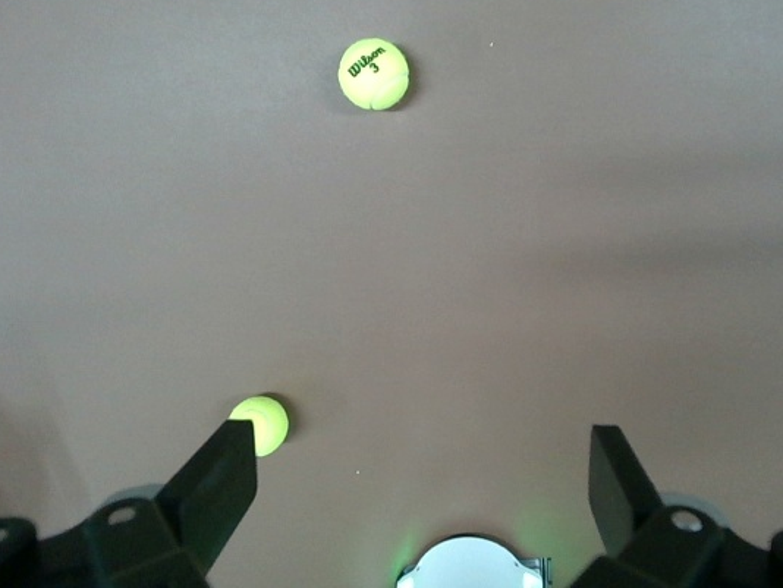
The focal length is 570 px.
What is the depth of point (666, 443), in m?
0.686
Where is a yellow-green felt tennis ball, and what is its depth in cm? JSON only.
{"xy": [264, 411], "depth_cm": 64.4}
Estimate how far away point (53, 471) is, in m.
0.712
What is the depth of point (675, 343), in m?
0.657
